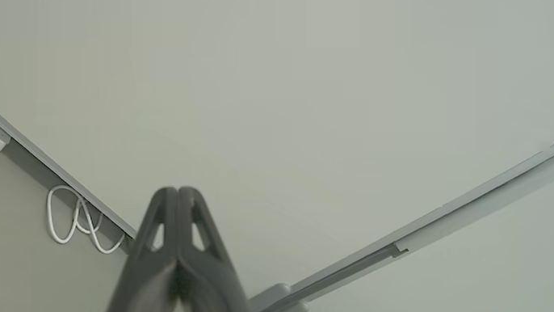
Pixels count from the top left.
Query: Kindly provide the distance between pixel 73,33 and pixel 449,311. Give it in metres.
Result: 1.055
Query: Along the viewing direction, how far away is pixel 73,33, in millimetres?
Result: 626
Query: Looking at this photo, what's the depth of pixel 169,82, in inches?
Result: 27.3
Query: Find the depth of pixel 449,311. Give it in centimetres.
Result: 105.6
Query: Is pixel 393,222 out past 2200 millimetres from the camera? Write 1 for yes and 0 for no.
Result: 0
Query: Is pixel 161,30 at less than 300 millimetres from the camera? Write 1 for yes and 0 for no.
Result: 0
